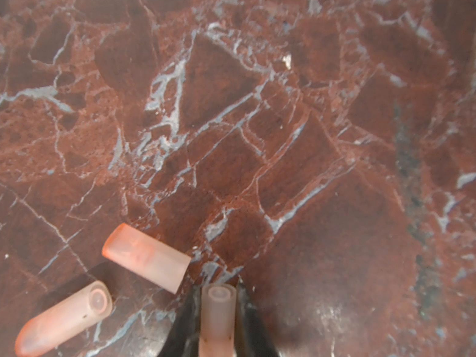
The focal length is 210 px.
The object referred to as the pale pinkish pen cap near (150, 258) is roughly 3.8 cm long.
